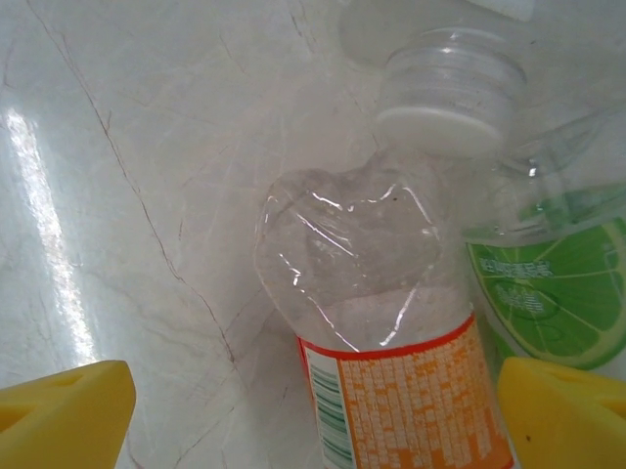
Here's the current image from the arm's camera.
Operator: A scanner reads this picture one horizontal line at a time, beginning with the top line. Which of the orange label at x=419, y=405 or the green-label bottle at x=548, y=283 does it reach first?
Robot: The green-label bottle.
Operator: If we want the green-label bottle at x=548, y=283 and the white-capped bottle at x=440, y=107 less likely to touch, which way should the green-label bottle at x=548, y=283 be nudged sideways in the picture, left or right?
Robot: Right.
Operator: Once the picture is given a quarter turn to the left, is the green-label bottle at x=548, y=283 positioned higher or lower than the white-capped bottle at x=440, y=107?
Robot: Higher.
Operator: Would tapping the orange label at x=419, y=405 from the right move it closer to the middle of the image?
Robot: Yes.
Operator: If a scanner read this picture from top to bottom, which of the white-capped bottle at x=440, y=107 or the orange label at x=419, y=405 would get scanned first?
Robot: The white-capped bottle.
